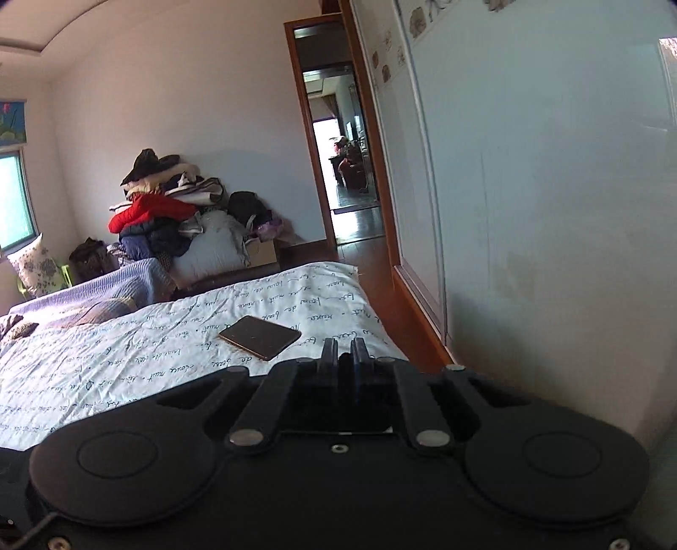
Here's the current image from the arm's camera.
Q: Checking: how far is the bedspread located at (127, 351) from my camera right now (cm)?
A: It's roughly 52.3 centimetres from the lens.
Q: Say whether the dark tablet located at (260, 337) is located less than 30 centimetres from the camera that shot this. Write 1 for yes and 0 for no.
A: 0
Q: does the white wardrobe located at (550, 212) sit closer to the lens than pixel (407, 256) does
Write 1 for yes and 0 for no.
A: 1
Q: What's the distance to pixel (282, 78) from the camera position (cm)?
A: 223.4 centimetres.
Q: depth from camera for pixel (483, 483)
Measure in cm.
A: 4.2 centimetres, roughly.
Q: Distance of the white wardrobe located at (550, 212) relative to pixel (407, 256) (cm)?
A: 106.3 centimetres or so.
